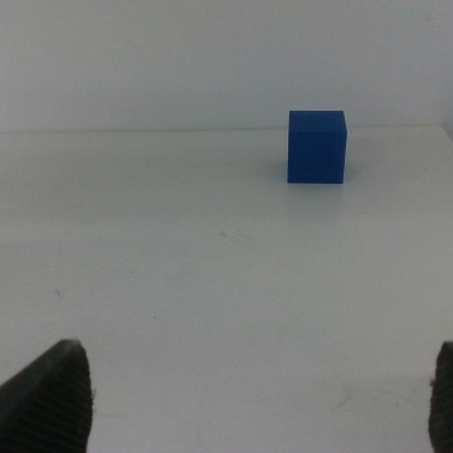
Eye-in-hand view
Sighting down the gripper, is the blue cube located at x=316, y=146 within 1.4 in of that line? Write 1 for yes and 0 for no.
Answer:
0
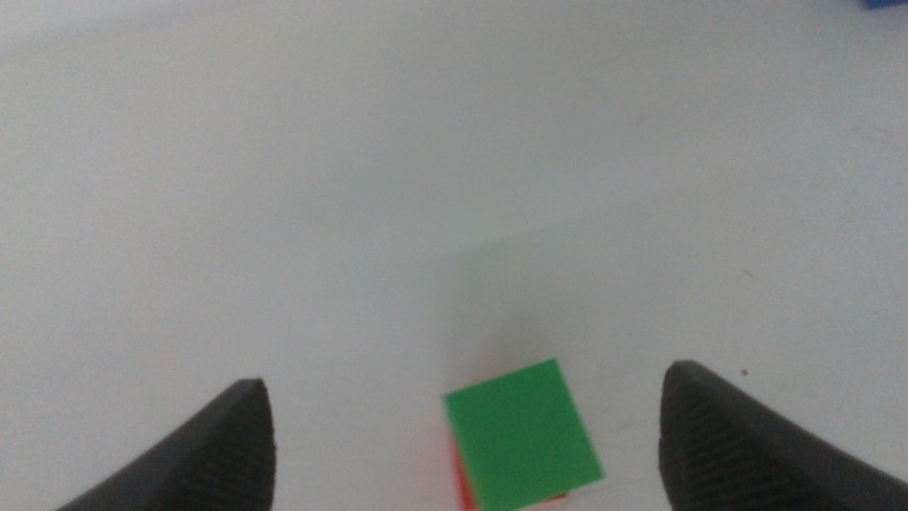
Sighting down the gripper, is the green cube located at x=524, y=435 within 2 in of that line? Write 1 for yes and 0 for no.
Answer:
0
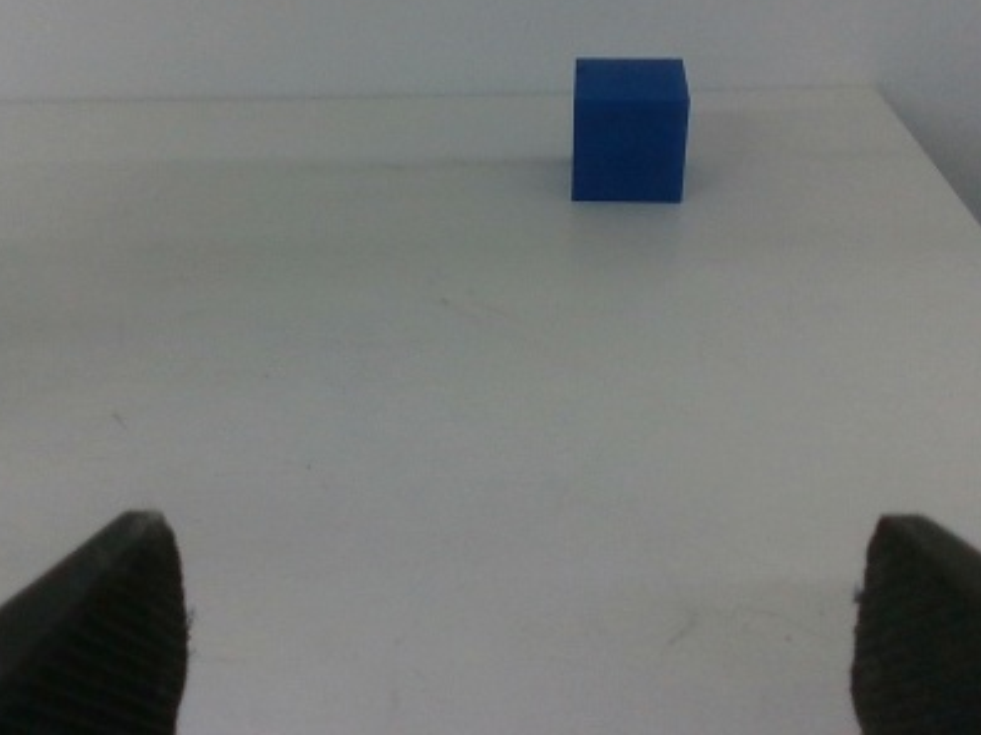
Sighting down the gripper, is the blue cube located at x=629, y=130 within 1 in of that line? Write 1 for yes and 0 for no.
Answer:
0
